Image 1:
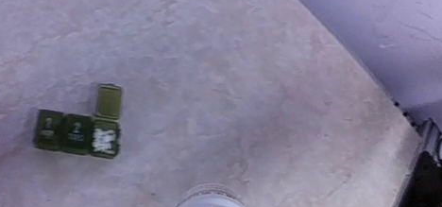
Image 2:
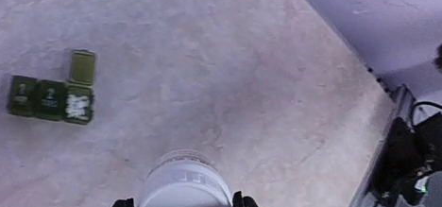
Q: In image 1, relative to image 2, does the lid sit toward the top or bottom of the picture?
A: Bottom
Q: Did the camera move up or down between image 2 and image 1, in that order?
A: Up
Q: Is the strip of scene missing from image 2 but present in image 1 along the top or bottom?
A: Top
